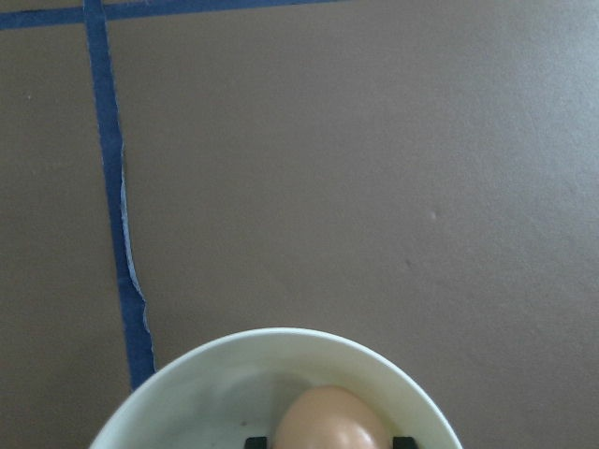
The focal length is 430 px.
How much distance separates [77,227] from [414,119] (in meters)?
0.187

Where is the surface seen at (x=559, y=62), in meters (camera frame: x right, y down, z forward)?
(0.160, -0.101, 0.266)

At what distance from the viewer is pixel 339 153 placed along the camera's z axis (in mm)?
239

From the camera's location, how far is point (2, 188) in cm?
20.9

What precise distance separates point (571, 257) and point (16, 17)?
1.061 feet

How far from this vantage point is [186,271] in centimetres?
20.7

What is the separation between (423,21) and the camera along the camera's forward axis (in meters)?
0.262

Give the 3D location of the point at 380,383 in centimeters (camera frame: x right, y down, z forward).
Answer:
(3.3, 6.5, 17.8)

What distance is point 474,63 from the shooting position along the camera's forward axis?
258 mm

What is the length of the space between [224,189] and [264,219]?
0.026 m

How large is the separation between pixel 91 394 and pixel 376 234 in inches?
6.05

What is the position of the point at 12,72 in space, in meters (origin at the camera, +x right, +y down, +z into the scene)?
(-0.149, -0.080, 0.224)

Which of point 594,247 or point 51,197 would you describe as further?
point 594,247

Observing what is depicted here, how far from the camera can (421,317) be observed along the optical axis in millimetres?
211

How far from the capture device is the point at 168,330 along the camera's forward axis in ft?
0.650

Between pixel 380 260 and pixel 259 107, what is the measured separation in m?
0.104

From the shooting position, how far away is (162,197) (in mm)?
217

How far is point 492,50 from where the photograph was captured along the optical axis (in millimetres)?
262

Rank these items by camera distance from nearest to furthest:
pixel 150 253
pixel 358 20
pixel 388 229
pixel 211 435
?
pixel 211 435, pixel 150 253, pixel 388 229, pixel 358 20

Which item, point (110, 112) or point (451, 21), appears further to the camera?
point (451, 21)

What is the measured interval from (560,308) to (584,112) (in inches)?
4.93

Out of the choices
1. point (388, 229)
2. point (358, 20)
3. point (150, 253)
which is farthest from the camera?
point (358, 20)

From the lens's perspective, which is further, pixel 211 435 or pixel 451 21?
pixel 451 21
